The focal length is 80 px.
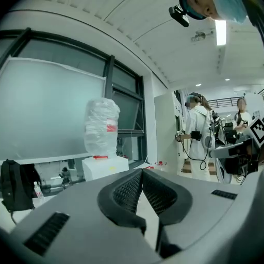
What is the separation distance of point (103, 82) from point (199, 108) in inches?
62.14

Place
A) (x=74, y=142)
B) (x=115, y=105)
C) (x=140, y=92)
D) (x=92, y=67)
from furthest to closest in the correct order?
(x=140, y=92), (x=92, y=67), (x=74, y=142), (x=115, y=105)

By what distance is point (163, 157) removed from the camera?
1543 mm

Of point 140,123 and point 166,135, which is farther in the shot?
point 140,123

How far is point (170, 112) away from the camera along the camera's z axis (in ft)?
4.76

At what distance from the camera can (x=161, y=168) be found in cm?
135.2

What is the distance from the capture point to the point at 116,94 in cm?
148.3

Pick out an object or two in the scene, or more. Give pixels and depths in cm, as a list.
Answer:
- dispenser (105, 166): 52.7 cm

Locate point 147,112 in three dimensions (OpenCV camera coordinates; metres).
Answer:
(0.383, -0.494, 1.865)

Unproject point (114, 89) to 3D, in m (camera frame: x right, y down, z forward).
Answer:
(-0.342, -0.774, 1.344)

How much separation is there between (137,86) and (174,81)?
1.75 metres

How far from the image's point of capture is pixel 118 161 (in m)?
0.61

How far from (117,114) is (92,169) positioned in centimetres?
46.9

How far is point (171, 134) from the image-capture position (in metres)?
1.44

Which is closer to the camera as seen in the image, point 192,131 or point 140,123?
point 192,131

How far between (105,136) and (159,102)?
152.1 cm

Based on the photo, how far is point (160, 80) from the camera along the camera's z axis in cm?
225.8

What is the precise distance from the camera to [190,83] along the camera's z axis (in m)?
2.20
